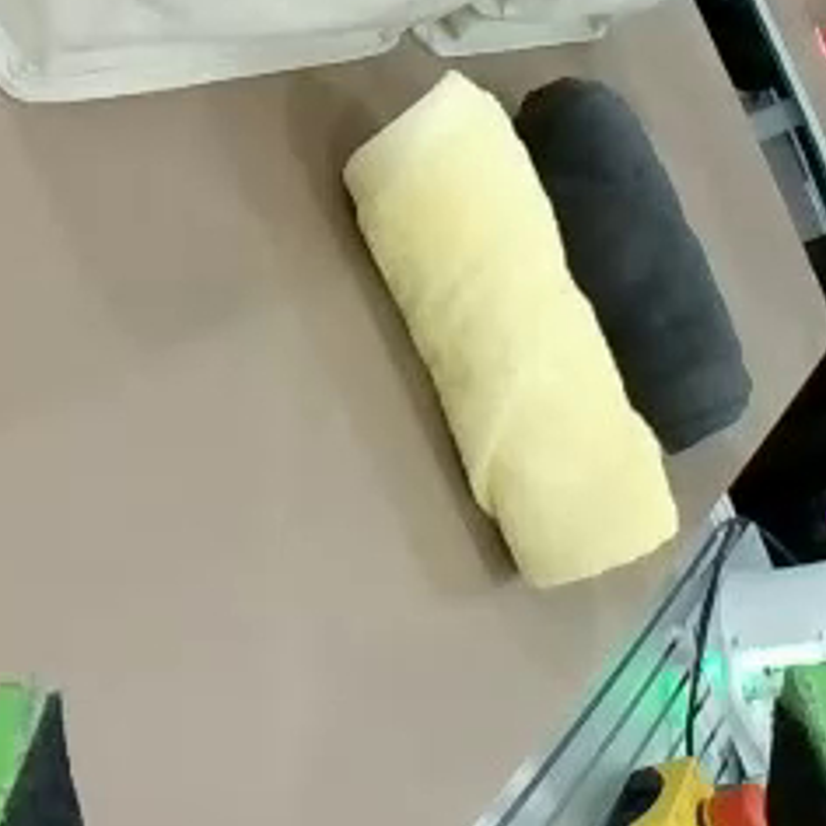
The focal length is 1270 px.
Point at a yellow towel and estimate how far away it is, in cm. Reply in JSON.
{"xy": [456, 222], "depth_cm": 52.9}
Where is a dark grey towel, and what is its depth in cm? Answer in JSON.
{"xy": [635, 250], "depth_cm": 66.2}
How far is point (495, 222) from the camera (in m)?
0.530
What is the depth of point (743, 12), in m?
1.963
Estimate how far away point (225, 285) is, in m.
0.475
